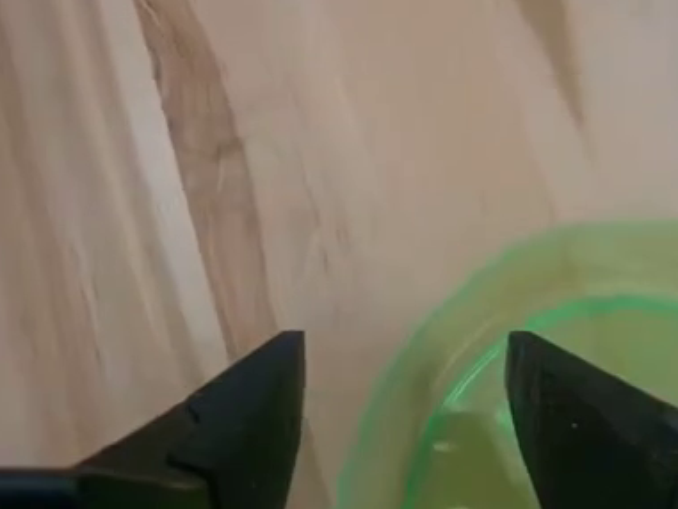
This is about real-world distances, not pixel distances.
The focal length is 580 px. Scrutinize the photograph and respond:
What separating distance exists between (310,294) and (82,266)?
0.054 meters

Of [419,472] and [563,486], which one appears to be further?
[419,472]

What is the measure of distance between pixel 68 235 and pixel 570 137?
0.141 metres

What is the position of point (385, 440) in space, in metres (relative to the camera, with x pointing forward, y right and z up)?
(0.140, 0.011, -0.045)

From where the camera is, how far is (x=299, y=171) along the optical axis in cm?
15.2

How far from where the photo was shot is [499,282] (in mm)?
156

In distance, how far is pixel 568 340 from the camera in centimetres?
15.5

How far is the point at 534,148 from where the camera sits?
168 mm

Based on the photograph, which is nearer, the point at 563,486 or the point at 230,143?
the point at 563,486

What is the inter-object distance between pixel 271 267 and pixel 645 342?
0.107m

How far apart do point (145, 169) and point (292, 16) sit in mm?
60

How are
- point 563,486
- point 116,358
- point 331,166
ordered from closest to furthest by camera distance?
point 563,486 < point 116,358 < point 331,166

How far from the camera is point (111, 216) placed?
14.1cm

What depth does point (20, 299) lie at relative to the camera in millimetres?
132

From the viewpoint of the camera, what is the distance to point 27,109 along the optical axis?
0.143 meters

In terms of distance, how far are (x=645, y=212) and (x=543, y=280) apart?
42mm

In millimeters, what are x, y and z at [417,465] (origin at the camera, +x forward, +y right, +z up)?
(140, 19, -52)

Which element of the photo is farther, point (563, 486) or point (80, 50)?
point (80, 50)

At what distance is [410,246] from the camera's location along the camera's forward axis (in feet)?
0.503

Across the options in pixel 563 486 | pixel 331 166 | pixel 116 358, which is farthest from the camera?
pixel 331 166

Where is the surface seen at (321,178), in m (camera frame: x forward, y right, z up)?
(0.153, -0.005, 0.020)

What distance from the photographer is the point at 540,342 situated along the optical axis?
9.7 centimetres
